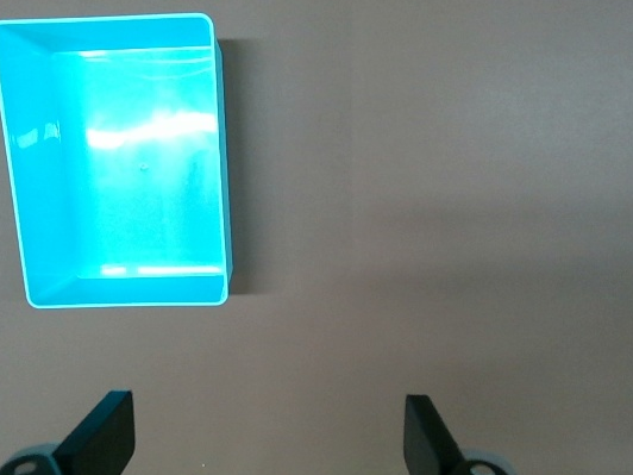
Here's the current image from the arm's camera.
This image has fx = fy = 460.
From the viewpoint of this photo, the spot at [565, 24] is 23.3 in away.
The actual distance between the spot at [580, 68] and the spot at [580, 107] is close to 1.9 in.
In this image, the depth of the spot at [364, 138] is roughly 23.9 in.
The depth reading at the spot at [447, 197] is 24.5 in.
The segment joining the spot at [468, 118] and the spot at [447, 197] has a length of 4.1 in.
